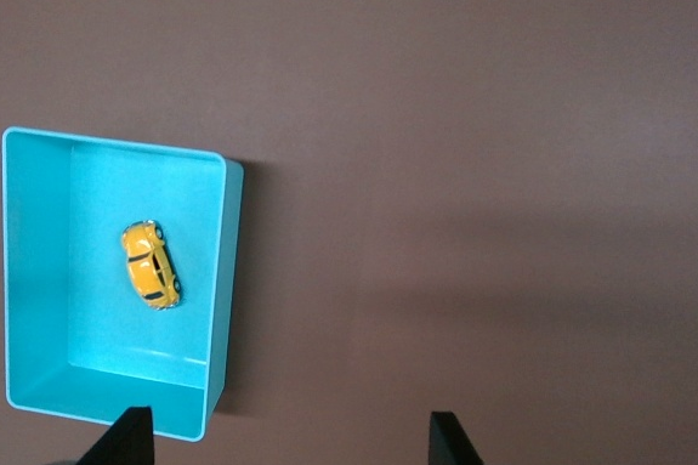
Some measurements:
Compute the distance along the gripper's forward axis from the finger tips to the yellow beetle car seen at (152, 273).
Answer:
40.4 cm.
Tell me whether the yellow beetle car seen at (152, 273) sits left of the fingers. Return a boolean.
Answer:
True
